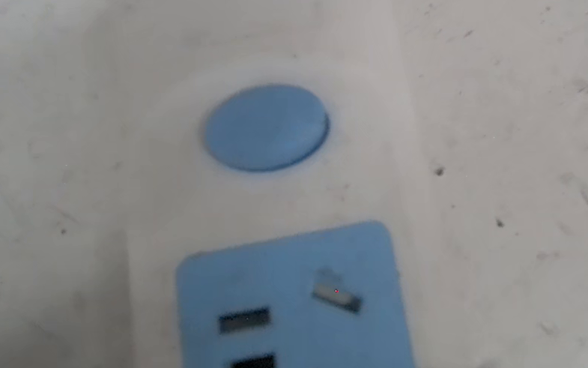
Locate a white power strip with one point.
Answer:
[271, 44]

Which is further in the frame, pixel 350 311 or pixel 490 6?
pixel 490 6

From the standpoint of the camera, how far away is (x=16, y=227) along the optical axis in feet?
0.373

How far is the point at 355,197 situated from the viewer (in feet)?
0.260

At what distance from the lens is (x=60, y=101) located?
119 mm

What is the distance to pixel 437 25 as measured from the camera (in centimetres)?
11.5

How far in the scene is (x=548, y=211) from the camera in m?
0.104

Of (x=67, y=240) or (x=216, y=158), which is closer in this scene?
(x=216, y=158)

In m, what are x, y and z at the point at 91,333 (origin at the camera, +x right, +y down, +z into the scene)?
(-0.040, 0.028, 0.108)

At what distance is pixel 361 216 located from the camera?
0.078 meters

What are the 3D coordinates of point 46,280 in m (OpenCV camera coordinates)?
(-0.050, 0.019, 0.111)

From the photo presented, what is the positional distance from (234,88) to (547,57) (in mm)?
74

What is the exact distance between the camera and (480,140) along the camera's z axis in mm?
108

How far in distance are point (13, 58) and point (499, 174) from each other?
0.113 m

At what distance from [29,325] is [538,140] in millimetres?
113

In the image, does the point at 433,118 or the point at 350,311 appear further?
the point at 433,118

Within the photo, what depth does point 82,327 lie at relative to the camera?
0.108 m
